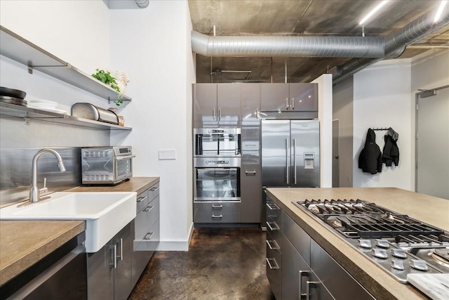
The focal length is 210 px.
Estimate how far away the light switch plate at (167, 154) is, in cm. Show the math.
Edge pixels: (158, 154), (176, 154)
Actual span ~ 22.5 cm
Apparent span = 176 - 158 = 18 px
Distance from the camera = focal length * actual span / apparent span = 210 * 22.5 / 18 = 262.5 cm
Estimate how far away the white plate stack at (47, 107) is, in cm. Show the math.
Edge pixels: (27, 103), (67, 111)
Actual span ~ 26.6 cm
Apparent span = sqrt((67 - 27)**2 + (111 - 103)**2) = 41 px
Distance from the camera = focal length * actual span / apparent span = 210 * 26.6 / 41 = 136.2 cm
